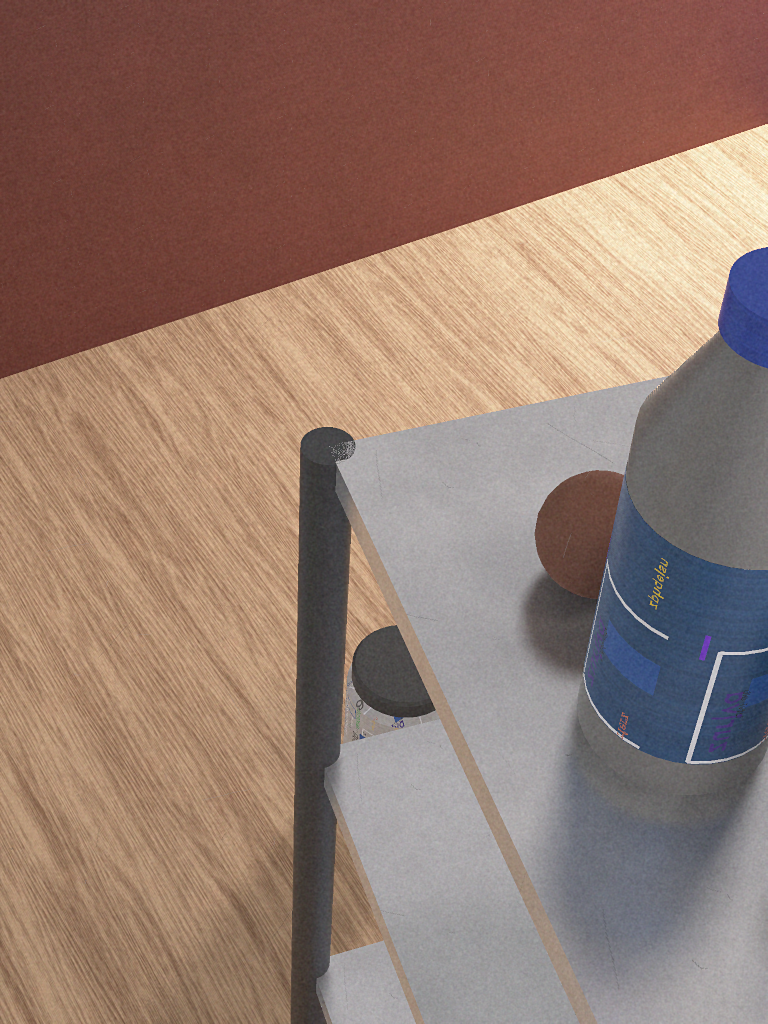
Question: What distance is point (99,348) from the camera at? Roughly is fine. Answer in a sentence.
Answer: Along the camera's viewing axis, point (99,348) is 5 feet out.

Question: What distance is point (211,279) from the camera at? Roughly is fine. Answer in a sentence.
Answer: Along the camera's viewing axis, point (211,279) is 5 feet out.

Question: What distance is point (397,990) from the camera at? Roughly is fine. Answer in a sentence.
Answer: Along the camera's viewing axis, point (397,990) is 3 feet out.

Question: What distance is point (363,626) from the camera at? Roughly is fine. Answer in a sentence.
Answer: Along the camera's viewing axis, point (363,626) is 4 feet out.

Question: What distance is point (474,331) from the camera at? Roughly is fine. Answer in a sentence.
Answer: Along the camera's viewing axis, point (474,331) is 5 feet out.

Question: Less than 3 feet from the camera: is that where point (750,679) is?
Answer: Yes

